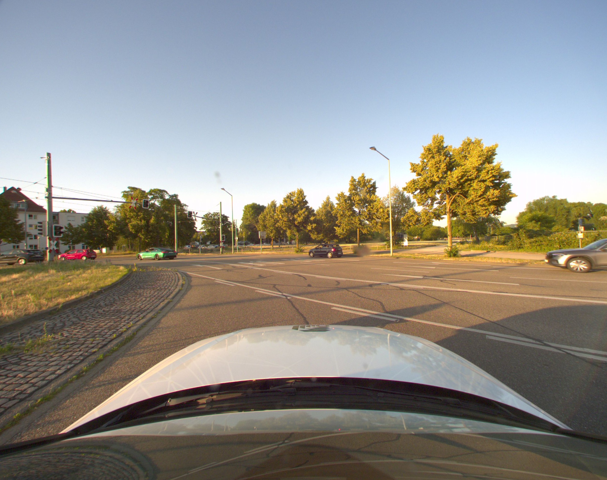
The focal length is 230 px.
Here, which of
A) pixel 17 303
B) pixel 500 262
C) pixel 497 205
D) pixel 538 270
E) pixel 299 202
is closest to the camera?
pixel 17 303

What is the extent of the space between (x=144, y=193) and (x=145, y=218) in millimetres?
8260

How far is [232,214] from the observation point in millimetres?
37523

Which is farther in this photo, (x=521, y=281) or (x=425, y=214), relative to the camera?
(x=425, y=214)

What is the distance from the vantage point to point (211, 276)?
10.6 meters

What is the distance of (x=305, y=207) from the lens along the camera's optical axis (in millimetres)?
34105

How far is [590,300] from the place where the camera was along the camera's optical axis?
5.68 metres

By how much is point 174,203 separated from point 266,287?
48978 mm

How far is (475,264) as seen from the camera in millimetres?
15022

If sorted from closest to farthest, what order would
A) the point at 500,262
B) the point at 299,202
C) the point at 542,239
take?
1. the point at 500,262
2. the point at 542,239
3. the point at 299,202

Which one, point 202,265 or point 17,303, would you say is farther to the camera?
point 202,265

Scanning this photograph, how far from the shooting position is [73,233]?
38149 mm

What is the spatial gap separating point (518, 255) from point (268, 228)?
37.3m

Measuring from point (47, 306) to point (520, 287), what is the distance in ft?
41.9

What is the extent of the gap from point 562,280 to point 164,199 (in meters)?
55.9

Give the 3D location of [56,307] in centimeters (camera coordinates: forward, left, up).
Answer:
(494, 546, -148)

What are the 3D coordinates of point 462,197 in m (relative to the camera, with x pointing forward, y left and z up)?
(18.17, -12.39, 3.23)

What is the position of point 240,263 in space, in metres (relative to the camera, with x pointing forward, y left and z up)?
(17.45, 5.15, -1.90)

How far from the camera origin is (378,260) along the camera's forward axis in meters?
18.9

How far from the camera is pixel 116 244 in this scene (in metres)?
51.2

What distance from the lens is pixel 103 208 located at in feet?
155

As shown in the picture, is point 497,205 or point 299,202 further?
point 299,202

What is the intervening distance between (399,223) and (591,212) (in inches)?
3233
